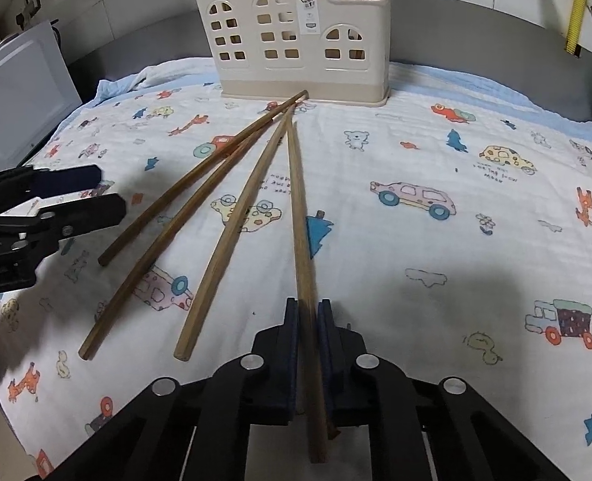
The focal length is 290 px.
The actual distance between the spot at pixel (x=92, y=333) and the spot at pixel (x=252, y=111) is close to 24 cm.
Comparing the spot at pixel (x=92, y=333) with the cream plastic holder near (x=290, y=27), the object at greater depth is the cream plastic holder near (x=290, y=27).
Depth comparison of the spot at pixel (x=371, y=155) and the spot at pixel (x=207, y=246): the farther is the spot at pixel (x=371, y=155).
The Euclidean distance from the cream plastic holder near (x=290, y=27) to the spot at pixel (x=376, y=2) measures 8 cm.
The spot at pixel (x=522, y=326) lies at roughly 11 cm from the camera.
